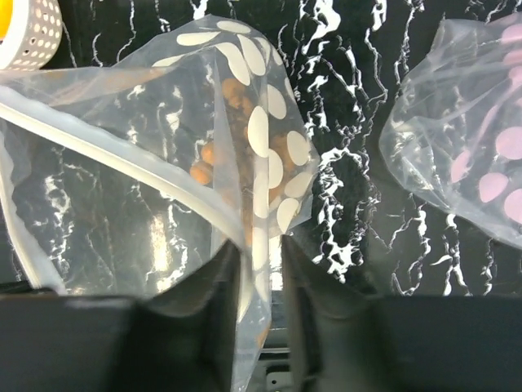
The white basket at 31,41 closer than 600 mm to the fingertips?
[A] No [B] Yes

B

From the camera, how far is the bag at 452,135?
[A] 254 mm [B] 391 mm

A

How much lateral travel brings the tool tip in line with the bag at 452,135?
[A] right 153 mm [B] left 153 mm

A

